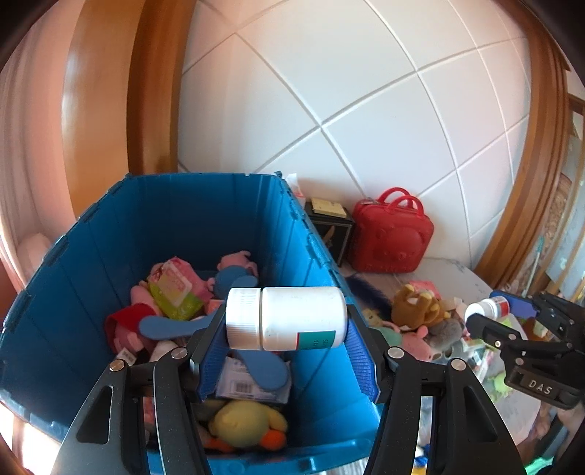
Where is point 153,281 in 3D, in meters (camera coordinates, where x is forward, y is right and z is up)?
(0.442, -0.304, -0.073)

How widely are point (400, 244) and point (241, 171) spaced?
560 mm

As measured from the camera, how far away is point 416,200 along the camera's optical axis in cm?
64.5

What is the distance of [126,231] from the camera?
0.414 meters

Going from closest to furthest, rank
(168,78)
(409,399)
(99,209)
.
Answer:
1. (409,399)
2. (99,209)
3. (168,78)

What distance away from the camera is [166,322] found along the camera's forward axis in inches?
13.32

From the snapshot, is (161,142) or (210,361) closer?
(210,361)

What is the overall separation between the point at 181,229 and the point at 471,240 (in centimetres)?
131.6

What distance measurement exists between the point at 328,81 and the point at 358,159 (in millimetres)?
277

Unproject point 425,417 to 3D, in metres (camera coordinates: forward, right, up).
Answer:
(0.332, 0.313, -0.382)

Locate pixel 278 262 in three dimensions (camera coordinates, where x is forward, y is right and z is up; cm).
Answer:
(43.6, -1.7, -2.6)

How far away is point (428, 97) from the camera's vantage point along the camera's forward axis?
53.5cm

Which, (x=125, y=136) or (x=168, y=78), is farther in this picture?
(x=125, y=136)

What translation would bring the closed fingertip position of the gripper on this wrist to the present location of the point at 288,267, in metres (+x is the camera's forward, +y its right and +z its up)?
(0.246, 0.001, 0.005)

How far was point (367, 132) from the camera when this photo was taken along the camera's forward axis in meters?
0.625

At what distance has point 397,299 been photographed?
500 mm

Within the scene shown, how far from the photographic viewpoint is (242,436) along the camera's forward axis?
20.8 cm

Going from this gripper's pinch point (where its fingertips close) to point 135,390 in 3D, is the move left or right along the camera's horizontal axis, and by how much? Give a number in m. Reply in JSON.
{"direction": "left", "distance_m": 0.057}

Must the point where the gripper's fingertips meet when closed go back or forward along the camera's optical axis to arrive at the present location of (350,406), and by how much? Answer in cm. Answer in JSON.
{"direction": "forward", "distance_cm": 3.4}

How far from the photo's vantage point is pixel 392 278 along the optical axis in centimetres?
74.6

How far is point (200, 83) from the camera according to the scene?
1.635 feet

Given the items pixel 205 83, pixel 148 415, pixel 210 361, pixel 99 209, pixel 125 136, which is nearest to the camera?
pixel 210 361

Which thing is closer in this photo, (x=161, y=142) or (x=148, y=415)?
(x=148, y=415)

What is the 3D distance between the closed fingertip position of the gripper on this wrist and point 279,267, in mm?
297

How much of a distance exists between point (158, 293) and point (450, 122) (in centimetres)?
108.2

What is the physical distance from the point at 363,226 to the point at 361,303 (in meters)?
0.233

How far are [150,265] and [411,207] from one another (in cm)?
85.5
